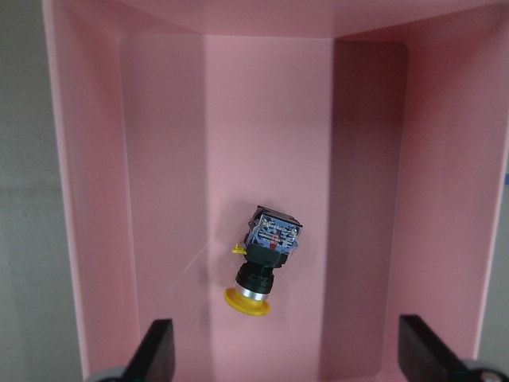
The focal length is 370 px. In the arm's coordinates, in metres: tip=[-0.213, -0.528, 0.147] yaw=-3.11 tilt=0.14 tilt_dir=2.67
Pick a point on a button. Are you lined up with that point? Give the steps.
Button: pixel (264, 258)
Spot straight below the gripper: (253, 245)
Error right in the picture ≈ 0.008 m
Error up in the picture ≈ -0.010 m
Picture right, in the arm's axes = (cos(yaw), sin(yaw)) = (cos(-3.11), sin(-3.11)) = (-1.000, -0.032)
Picture up, in the arm's axes = (-sin(yaw), cos(yaw)) = (0.032, -1.000)
Move = error right × picture right + error up × picture up = 0.008 × (-1.000, -0.032) + (-0.010) × (0.032, -1.000) = (-0.008, 0.010) m
Target = tip + move = (-0.213, -0.528) + (-0.008, 0.010) = (-0.221, -0.518) m
Length of the move = √((-0.008)² + 0.010²) = 0.013 m
Lined up (within 0.02 m)? 0.013 < 0.02, so yes
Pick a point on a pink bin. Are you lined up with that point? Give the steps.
Pink bin: pixel (96, 200)
Spot straight below the gripper: (253, 245)
Error right in the picture ≈ -0.098 m
Error up in the picture ≈ 0.044 m
Picture right, in the arm's axes = (cos(yaw), sin(yaw)) = (cos(-3.11), sin(-3.11)) = (-1.000, -0.032)
Picture up, in the arm's axes = (-sin(yaw), cos(yaw)) = (0.032, -1.000)
Move = error right × picture right + error up × picture up = -0.098 × (-1.000, -0.032) + 0.044 × (0.032, -1.000) = (0.099, -0.041) m
Target = tip + move = (-0.213, -0.528) + (0.099, -0.041) = (-0.114, -0.569) m
Length of the move = √(0.099² + (-0.041)²) = 0.107 m
Lined up (within 0.02 m)? 0.107 ≥ 0.02, so no
